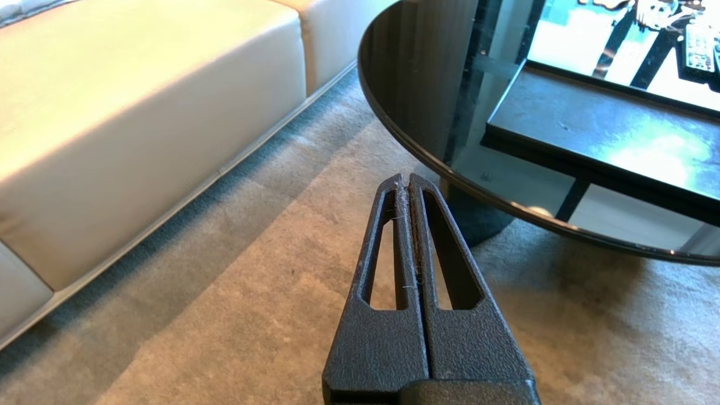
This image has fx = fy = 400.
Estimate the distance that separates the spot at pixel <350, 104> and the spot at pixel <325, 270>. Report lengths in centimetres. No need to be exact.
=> Looks like 72 centimetres.
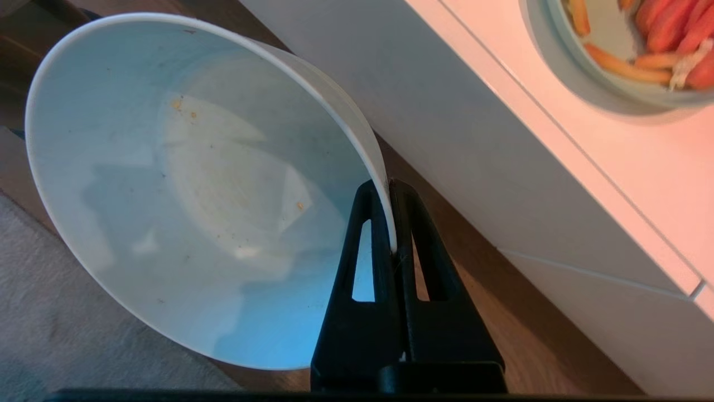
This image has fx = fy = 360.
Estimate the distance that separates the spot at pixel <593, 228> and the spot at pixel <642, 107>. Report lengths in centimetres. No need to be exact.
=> Looks like 11 centimetres.
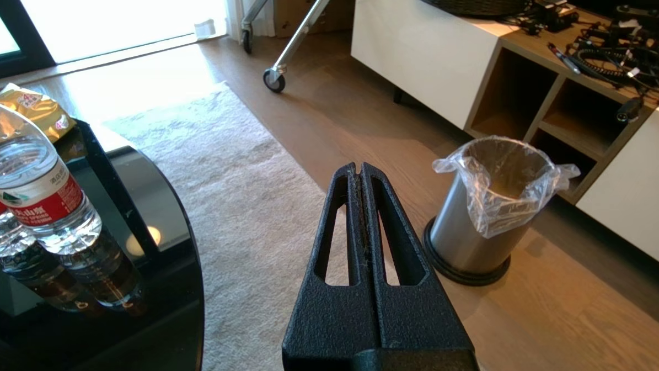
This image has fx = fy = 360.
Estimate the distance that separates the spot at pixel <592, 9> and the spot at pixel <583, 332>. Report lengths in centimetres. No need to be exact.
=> Looks like 93 centimetres.
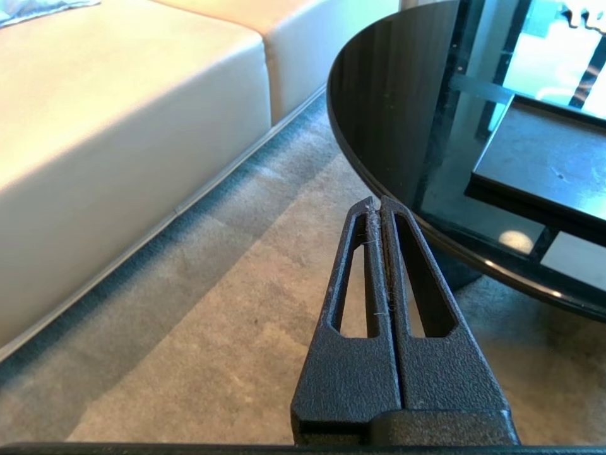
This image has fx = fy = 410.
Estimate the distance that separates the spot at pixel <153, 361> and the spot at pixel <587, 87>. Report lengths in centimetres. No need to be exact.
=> Looks like 100 centimetres.
